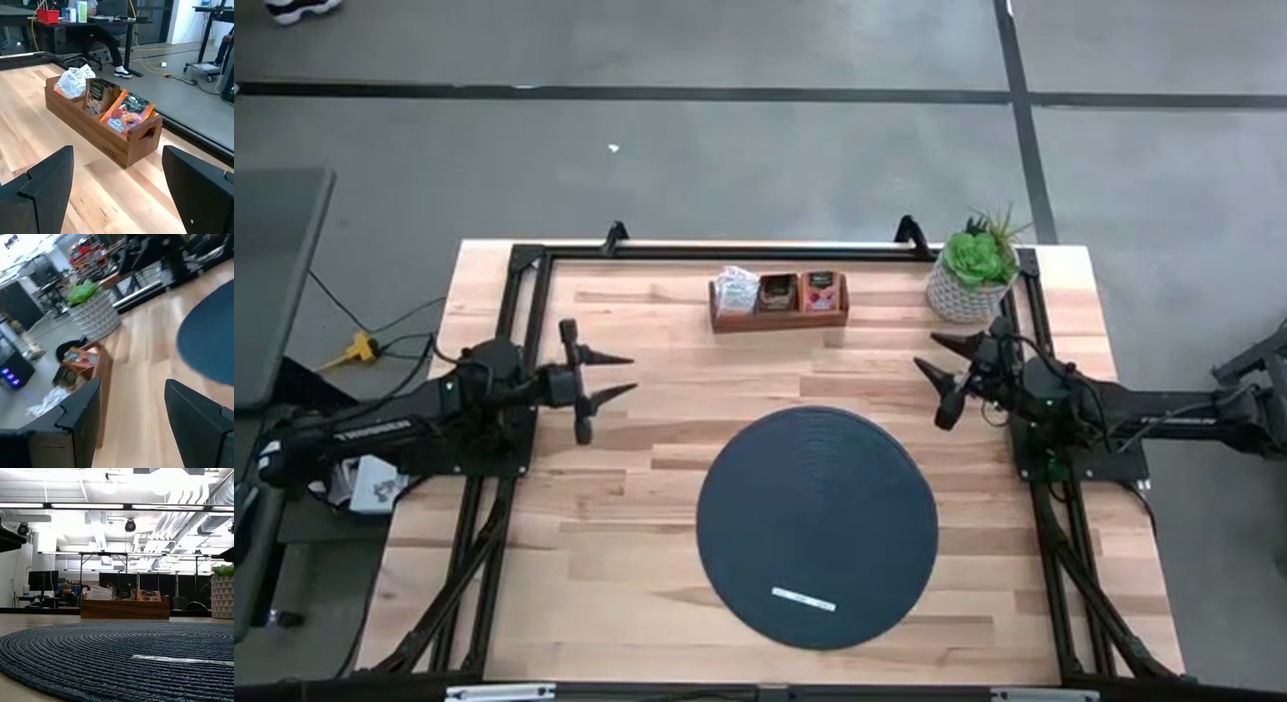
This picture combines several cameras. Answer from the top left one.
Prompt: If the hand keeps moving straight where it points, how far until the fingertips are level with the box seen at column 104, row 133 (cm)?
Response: 19.3

